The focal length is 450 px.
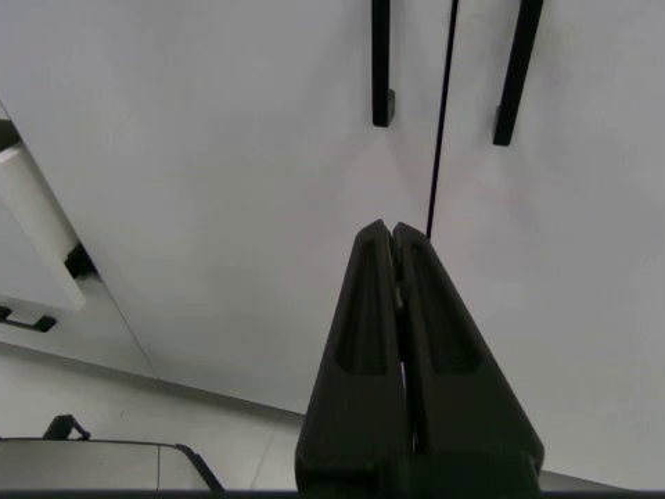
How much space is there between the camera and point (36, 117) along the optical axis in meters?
0.418

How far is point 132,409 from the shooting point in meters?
0.796

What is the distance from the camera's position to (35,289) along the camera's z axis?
0.585 meters

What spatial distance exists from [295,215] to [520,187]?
0.609 ft

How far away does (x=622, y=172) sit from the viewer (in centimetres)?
28.5

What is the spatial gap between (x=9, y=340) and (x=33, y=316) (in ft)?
0.449

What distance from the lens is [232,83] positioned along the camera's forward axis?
332 millimetres

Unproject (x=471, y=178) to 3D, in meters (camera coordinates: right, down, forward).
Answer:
(0.101, -0.051, 0.321)

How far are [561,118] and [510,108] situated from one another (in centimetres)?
4.2

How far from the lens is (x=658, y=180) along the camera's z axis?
0.923ft

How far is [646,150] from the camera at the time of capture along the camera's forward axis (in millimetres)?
272

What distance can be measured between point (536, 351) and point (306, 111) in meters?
0.305

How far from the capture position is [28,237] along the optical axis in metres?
0.499

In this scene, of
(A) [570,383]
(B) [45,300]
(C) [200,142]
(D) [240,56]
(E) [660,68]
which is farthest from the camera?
(B) [45,300]

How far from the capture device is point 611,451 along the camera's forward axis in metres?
0.494

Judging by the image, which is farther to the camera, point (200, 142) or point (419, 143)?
point (200, 142)

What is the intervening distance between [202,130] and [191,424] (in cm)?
56.9

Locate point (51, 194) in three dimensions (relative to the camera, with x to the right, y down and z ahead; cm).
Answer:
(-29.3, -5.7, 49.3)

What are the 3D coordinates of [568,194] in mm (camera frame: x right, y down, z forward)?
(166, -38, 307)

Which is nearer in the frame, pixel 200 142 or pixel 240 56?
pixel 240 56

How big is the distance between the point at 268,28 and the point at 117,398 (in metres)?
0.736

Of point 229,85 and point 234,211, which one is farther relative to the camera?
point 234,211

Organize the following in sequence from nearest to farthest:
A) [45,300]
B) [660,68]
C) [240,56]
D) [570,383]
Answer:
[660,68] < [240,56] < [570,383] < [45,300]
